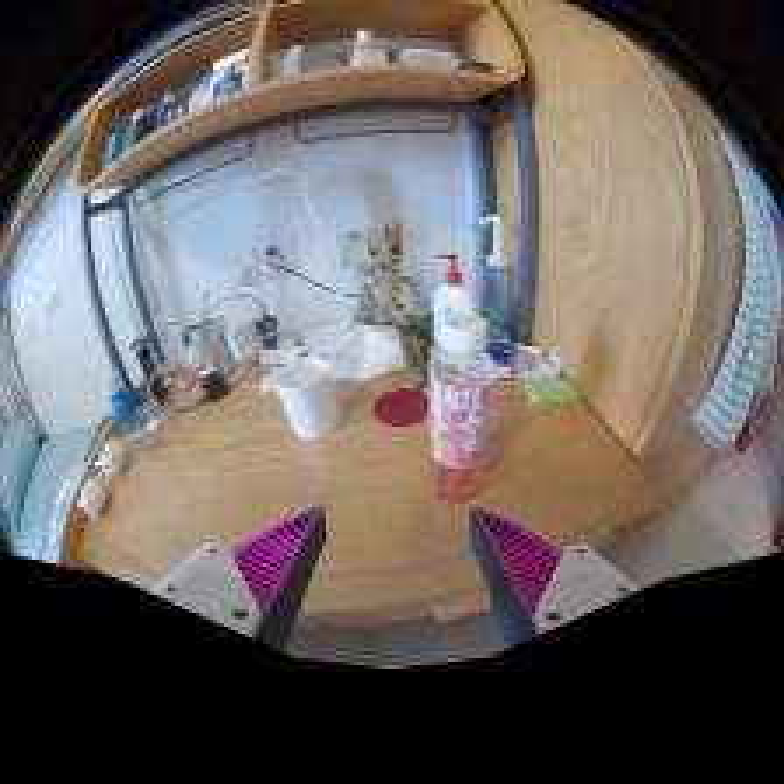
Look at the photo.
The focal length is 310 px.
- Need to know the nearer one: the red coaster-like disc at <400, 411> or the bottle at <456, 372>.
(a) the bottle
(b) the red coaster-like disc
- a
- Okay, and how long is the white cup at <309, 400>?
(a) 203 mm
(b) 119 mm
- b
